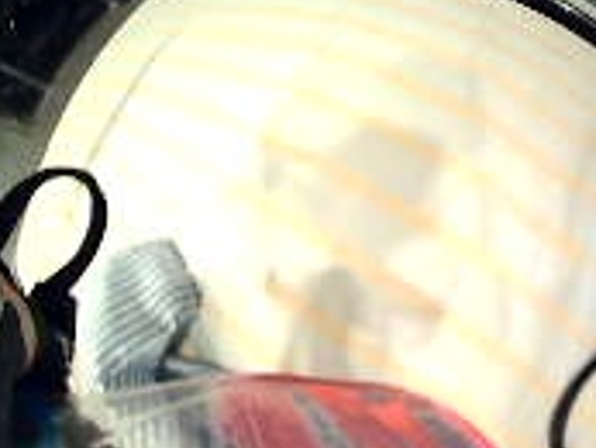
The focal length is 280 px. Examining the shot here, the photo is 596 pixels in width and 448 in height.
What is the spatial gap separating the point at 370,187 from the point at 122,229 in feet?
1.20

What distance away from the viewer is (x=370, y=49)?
0.970ft

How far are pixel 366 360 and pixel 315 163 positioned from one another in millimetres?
194

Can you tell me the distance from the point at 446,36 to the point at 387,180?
0.22m

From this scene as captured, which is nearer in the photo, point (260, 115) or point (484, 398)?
point (484, 398)

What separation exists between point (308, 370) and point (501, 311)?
183 mm

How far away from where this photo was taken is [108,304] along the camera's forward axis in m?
0.24

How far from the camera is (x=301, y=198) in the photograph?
10.98 inches

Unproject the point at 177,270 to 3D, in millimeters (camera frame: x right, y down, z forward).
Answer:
(-132, 47, 289)

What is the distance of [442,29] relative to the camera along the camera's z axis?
27.4 centimetres

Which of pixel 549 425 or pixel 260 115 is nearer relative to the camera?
pixel 549 425

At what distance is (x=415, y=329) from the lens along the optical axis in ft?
0.70

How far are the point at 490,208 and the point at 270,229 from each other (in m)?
0.21

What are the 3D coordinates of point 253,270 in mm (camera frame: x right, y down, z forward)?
(-46, 46, 281)

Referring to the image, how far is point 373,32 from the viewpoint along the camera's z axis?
11.90 inches

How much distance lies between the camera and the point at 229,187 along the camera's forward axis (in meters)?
0.32

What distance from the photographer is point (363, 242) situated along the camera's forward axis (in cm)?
24.7

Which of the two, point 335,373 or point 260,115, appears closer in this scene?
point 335,373

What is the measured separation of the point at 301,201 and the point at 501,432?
0.979 feet

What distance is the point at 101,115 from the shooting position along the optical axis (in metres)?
0.52

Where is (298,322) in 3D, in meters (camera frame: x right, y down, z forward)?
(-0.001, 0.091, 0.253)
